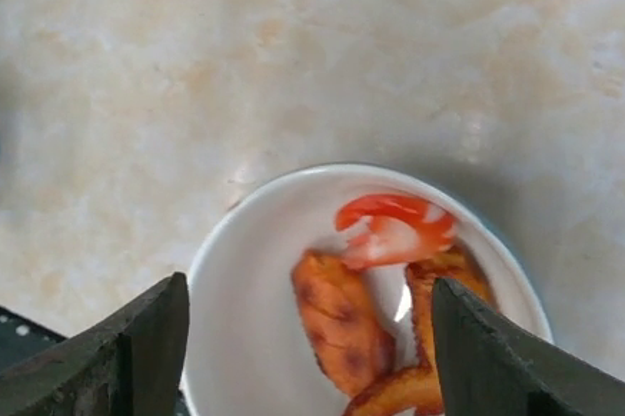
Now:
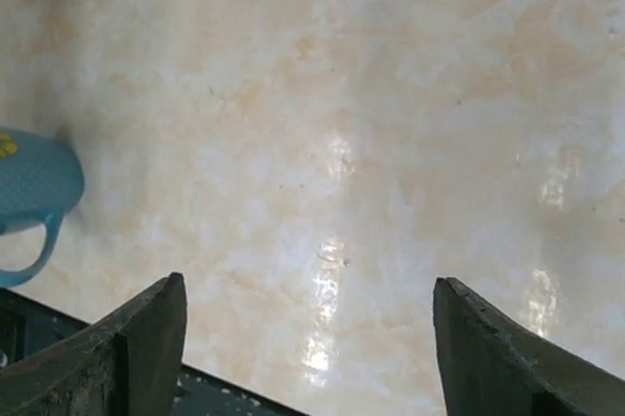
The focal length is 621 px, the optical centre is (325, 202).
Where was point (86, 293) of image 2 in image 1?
out of view
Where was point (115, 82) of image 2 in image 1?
[40, 40]
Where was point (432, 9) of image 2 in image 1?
[413, 13]
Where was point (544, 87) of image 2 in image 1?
[522, 113]
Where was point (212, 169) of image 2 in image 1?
[152, 153]
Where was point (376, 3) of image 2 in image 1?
out of view
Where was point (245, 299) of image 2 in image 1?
hidden
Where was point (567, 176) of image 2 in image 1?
[536, 206]
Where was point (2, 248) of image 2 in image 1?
out of view
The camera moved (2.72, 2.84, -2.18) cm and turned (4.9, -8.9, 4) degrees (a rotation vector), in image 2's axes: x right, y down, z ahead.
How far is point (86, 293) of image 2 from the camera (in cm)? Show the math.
Same point in image 1: out of view, so can't triangulate
Estimated depth ≈ 45.5 cm
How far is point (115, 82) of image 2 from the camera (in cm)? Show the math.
Same point in image 1: (40, 40)
Lens distortion: small
Without the rotation = (40, 40) rotated by (-4.9, 8.9, -4) degrees = (146, 119)
Disparity in y = 119 - 82 = 37 px
Pixels from centre = 119 - 202 = -83 px
Depth = (focal length * move down - pixels from centre * move ahead) / disparity = (621 * 2.84 - (-83) * (-2.18)) / 37 = (1763.64 - 180.94) / 37 = 1582.7 / 37 = 42.8 cm
